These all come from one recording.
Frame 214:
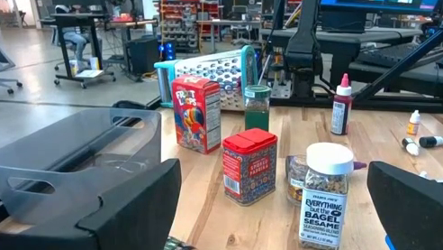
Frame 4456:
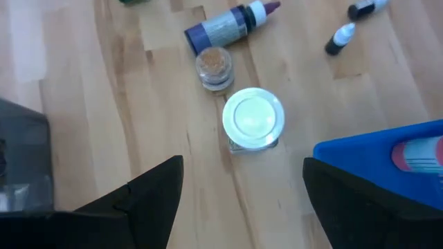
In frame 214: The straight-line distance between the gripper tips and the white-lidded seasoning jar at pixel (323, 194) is 8.4 inches.
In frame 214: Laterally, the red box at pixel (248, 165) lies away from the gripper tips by 0.5 inches left.
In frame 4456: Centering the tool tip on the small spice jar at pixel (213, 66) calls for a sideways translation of 0.8 inches left.
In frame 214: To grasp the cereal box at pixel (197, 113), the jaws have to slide left.
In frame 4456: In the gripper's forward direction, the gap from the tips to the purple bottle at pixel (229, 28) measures 7.1 inches.
